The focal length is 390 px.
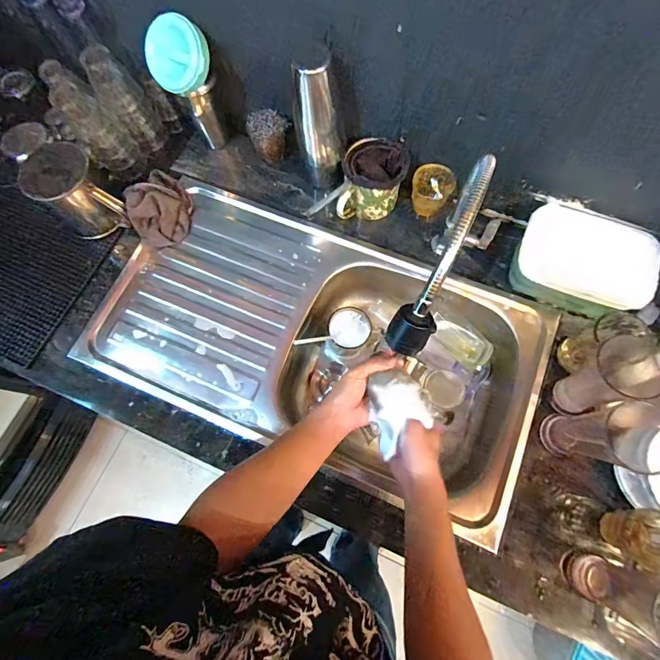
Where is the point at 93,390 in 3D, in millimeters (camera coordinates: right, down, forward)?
(-403, 103, 663)

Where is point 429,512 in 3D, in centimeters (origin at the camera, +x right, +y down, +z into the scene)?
(11.9, 21.8, 46.5)

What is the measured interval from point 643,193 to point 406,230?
1.184 ft

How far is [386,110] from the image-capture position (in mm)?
626

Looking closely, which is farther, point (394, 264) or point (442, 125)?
point (394, 264)

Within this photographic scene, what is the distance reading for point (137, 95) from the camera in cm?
69.0

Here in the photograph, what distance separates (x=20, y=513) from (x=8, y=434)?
0.955ft

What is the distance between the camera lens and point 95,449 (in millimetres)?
1484

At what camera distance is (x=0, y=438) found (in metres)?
1.140

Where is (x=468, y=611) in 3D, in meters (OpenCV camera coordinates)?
(0.144, 0.291, 0.402)

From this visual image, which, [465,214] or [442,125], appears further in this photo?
[442,125]

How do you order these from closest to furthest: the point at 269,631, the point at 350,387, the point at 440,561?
the point at 269,631 < the point at 440,561 < the point at 350,387

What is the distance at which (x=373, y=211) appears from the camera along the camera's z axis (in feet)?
2.329

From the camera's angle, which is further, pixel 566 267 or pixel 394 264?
pixel 394 264

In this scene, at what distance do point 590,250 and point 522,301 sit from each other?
12.5 cm

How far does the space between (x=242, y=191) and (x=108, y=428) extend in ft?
3.920

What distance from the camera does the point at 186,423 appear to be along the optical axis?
2.047 ft

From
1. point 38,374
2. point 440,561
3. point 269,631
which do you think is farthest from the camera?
point 38,374

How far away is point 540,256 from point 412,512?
1.444 feet

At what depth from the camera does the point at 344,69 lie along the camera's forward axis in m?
0.583

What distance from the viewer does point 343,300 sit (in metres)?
0.774

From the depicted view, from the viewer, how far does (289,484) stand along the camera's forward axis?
0.474 metres

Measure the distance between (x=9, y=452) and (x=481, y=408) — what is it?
133.2 cm
